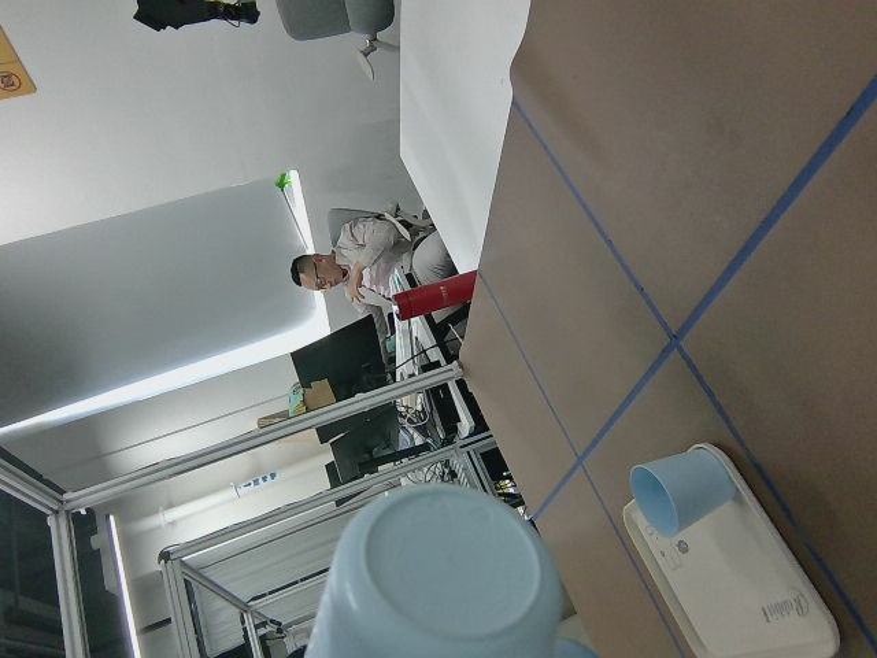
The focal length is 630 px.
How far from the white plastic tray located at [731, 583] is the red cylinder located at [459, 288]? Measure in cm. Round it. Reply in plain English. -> Just about 87 cm.
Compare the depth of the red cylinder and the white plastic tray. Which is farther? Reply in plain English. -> The red cylinder is more distant.
